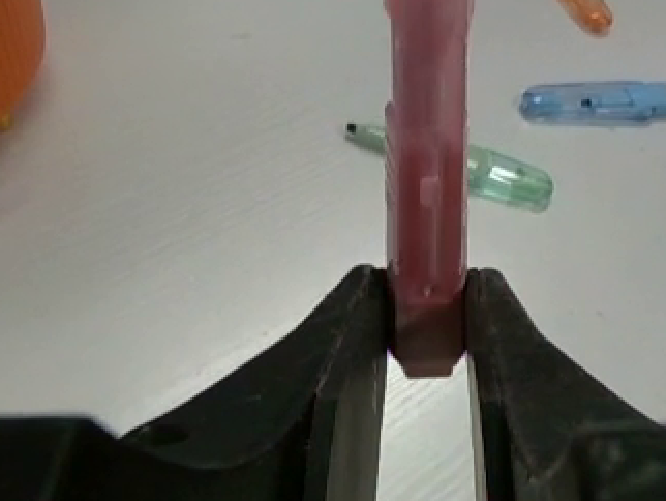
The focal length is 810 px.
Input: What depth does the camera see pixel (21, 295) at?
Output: Around 38.4 cm.
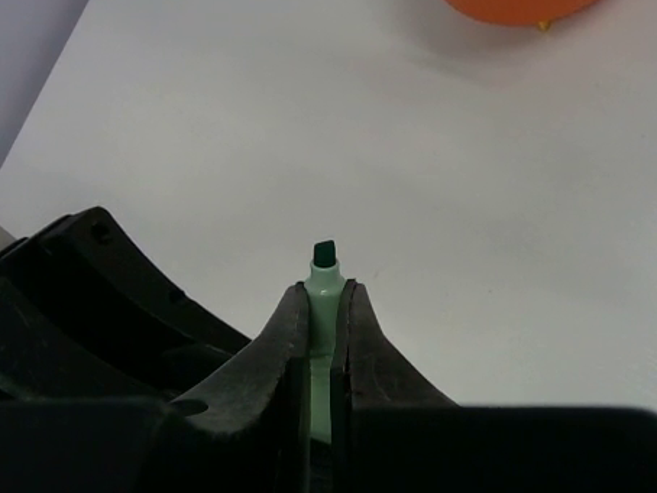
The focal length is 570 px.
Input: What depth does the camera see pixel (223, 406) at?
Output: Around 7.5 cm.
